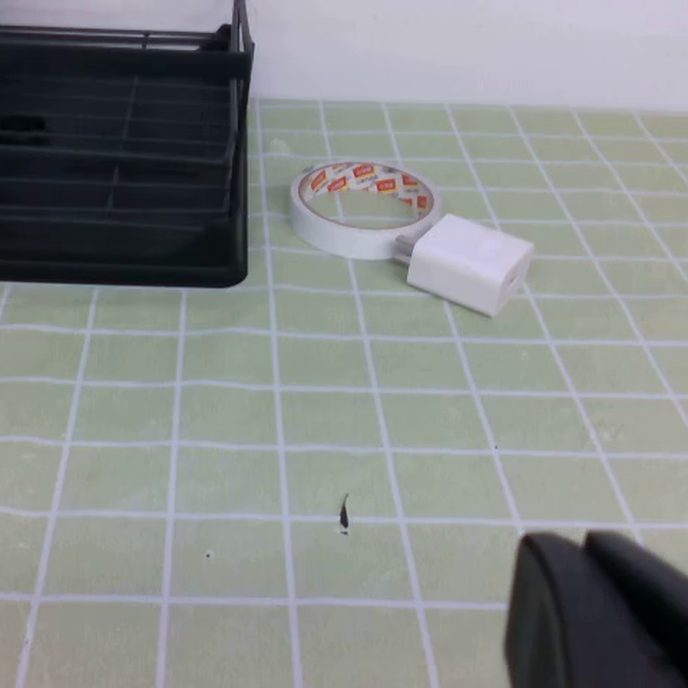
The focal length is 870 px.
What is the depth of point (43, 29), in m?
0.697
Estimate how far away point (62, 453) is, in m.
0.394
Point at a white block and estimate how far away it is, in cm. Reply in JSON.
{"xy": [470, 264], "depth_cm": 48.0}
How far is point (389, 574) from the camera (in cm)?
35.6
